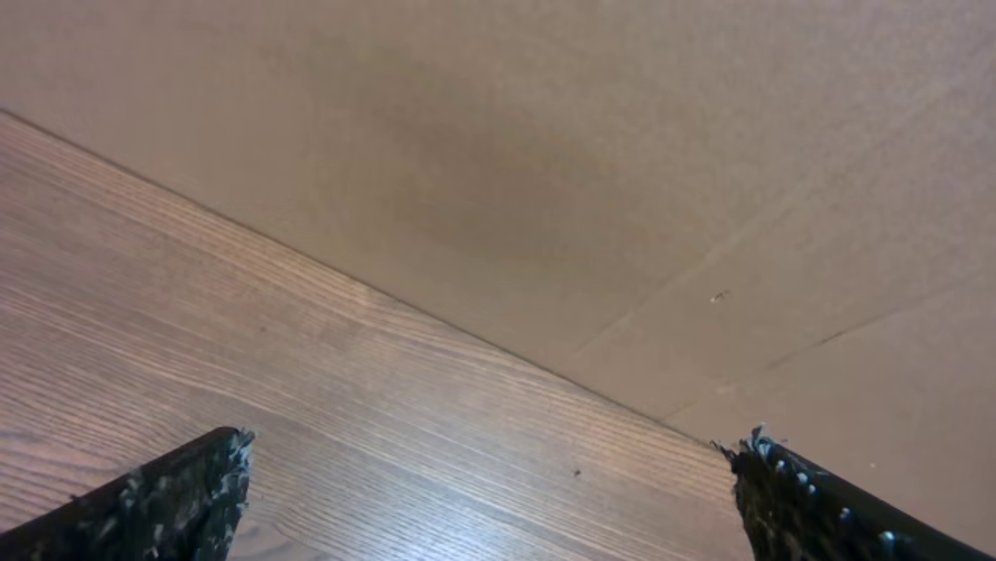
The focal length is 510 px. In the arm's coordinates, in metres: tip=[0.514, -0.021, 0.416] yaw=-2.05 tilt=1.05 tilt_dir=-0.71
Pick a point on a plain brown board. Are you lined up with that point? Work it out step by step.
Plain brown board: pixel (557, 164)
Where the gripper would land if lowered straight down: (317, 559)
Error right in the image ≈ 0.100 m
Error up in the image ≈ 0.243 m
Image right, in the arm's axes = (cos(yaw), sin(yaw)) = (cos(-2.05), sin(-2.05)) = (-0.461, -0.887)
Image up, in the arm's axes = (-sin(yaw), cos(yaw)) = (0.887, -0.461)
Move = error right × image right + error up × image up = 0.100 × (-0.461, -0.887) + 0.243 × (0.887, -0.461) = (0.169, -0.201) m
New position = tip + move = (0.514, -0.021) + (0.169, -0.201) = (0.683, -0.222) m
Distance to move = √(0.169² + (-0.201)²) = 0.263 m
Lined up (within 0.02 m)? 0.263 ≥ 0.02, so no
